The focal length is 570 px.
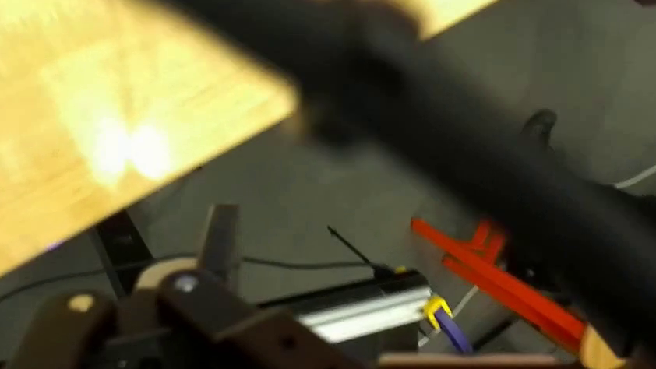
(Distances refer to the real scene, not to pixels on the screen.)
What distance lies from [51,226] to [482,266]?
225.8cm

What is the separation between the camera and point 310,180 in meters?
2.028

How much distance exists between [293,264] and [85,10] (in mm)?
1873

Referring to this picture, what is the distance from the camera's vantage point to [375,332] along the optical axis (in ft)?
2.565

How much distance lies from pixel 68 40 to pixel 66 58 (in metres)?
0.010

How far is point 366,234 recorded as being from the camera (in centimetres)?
232.1

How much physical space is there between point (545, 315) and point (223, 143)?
6.771ft

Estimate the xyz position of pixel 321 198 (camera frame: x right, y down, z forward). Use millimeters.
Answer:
(-26, 52, 2096)

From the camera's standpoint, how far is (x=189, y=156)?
14.60 inches

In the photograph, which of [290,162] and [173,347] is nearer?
[173,347]

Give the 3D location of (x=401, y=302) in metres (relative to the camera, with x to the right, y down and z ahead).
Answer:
(0.097, 0.156, 0.772)

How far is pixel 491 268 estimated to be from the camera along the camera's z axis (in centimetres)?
240.9

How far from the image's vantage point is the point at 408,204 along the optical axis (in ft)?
7.872

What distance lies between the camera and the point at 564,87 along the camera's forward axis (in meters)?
2.731

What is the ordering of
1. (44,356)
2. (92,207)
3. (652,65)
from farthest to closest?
(652,65), (92,207), (44,356)

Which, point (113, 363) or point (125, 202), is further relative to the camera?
point (125, 202)

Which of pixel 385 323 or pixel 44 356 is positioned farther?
pixel 385 323

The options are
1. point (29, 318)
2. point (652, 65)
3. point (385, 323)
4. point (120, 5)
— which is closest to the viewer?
point (120, 5)

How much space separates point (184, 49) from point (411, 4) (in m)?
0.181

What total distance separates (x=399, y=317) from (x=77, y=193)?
53.4 centimetres

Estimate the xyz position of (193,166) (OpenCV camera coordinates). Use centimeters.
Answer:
(-9.0, -1.2, 37.6)

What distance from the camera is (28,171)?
313 mm

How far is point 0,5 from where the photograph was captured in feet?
0.908
